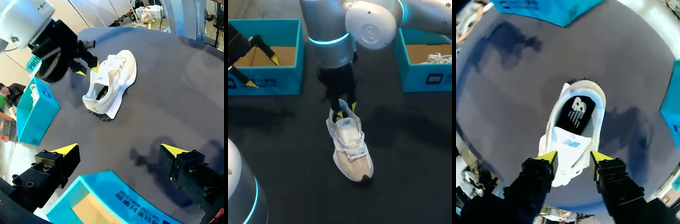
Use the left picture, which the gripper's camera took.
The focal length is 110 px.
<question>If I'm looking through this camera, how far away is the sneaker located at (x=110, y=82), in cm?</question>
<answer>33.0 cm</answer>
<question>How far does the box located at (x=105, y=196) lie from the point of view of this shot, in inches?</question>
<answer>6.9 in</answer>
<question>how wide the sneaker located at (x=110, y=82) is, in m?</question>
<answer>0.138 m</answer>
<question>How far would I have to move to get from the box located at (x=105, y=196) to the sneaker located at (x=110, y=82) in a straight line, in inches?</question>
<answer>11.9 in</answer>
